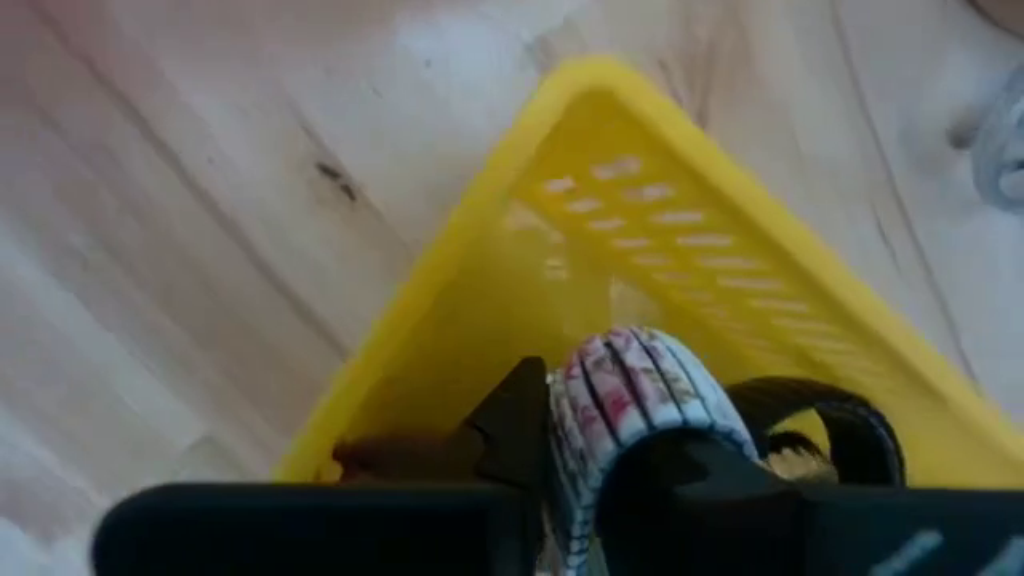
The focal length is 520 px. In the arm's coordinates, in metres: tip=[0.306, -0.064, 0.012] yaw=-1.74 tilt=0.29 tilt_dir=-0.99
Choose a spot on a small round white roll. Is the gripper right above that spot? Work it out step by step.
Small round white roll: at (636, 389)
Where the gripper would land: (533, 348)
Offset right in the picture ≈ 0.000 m
Offset up in the picture ≈ 0.009 m, after correcting for the viewing angle (in raw pixels, the point is below the landing spot)
Picture right, in the arm's axes = (cos(yaw), sin(yaw)) = (cos(-1.74), sin(-1.74)) = (-0.168, -0.986)
Picture up, in the arm's axes = (-sin(yaw), cos(yaw)) = (0.986, -0.168)
Move = offset right × picture right + offset up × picture up = 0.000 × (-0.168, -0.986) + 0.009 × (0.986, -0.168) = (0.009, -0.002) m
New position = tip + move = (0.306, -0.064) + (0.009, -0.002) = (0.315, -0.066) m
Distance to move = √(0.009² + (-0.002)²) = 0.009 m
Lined up (within 0.02 m)? 0.009 < 0.02, so yes
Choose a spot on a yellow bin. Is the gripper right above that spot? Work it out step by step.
Yellow bin: at (672, 240)
Where the gripper would land: (533, 348)
Offset right in the picture ≈ 0.023 m
Offset up in the picture ≈ 0.028 m
Picture right, in the arm's axes = (cos(yaw), sin(yaw)) = (cos(-1.74), sin(-1.74)) = (-0.168, -0.986)
Picture up, in the arm's axes = (-sin(yaw), cos(yaw)) = (0.986, -0.168)
Move = offset right × picture right + offset up × picture up = 0.023 × (-0.168, -0.986) + 0.028 × (0.986, -0.168) = (0.024, -0.027) m
New position = tip + move = (0.306, -0.064) + (0.024, -0.027) = (0.330, -0.091) m
Distance to move = √(0.024² + (-0.027)²) = 0.036 m
Lined up (within 0.02 m)? 0.036 ≥ 0.02, so no
